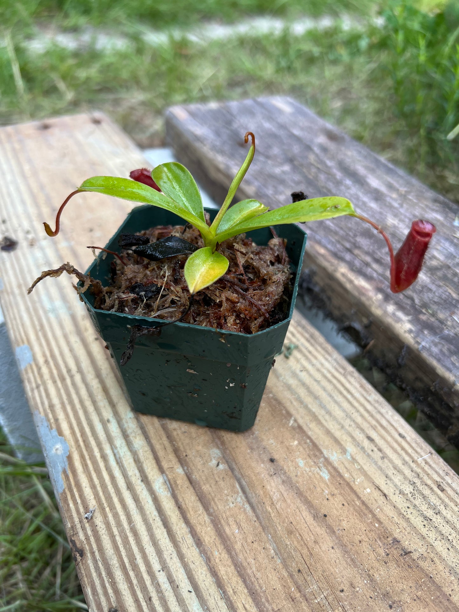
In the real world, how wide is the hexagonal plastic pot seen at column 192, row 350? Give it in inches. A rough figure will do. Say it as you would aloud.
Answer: Three inches.
